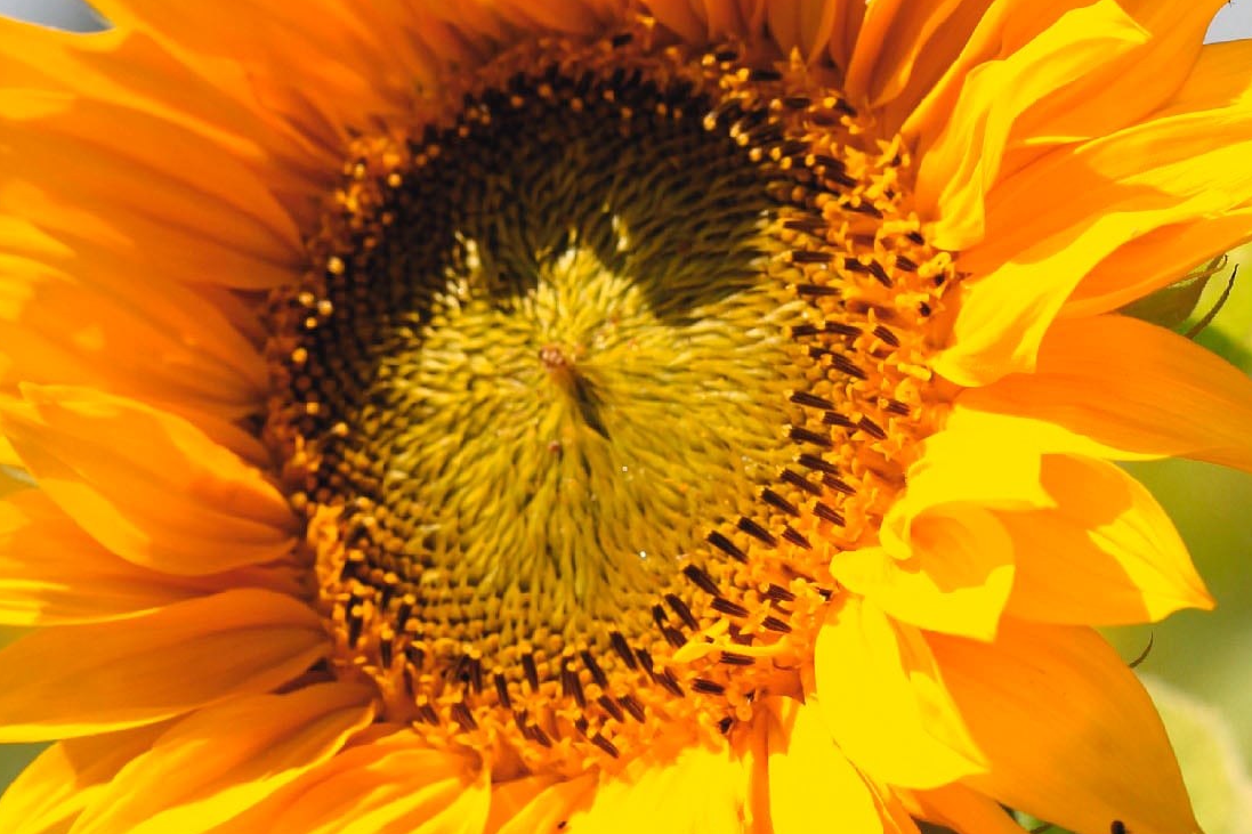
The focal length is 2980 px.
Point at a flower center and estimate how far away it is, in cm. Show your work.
Location: (603, 396)
Endpoints: (442, 725), (751, 67)
Apparent size = √((751 - 442)² + (725 - 67)²) = 727 px
Physical size ≈ 8.6 cm
Depth = focal length · physical size / apparent size = 2980 · 8.6 / 727 = 35.3 cm
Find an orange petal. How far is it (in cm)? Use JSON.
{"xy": [1157, 405], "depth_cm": 29.6}
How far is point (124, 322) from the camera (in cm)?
35.8
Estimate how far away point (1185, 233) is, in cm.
29.6
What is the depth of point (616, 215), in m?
0.360
